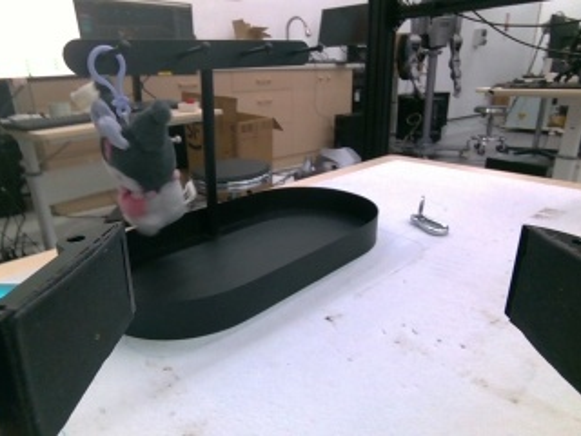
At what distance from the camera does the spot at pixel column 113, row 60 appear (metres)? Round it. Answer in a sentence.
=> I'd say 0.3 m.
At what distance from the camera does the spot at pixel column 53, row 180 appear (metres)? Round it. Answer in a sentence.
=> I'd say 1.6 m.
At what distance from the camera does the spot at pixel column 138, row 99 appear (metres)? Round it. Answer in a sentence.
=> I'd say 1.9 m.
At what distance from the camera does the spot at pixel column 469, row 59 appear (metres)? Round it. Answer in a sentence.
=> I'd say 4.2 m.
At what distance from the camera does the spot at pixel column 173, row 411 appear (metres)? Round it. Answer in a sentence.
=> I'd say 0.2 m.
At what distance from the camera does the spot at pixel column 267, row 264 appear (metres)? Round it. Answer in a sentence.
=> I'd say 0.4 m.
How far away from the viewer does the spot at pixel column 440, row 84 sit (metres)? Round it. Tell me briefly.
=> 4.1 m, roughly.
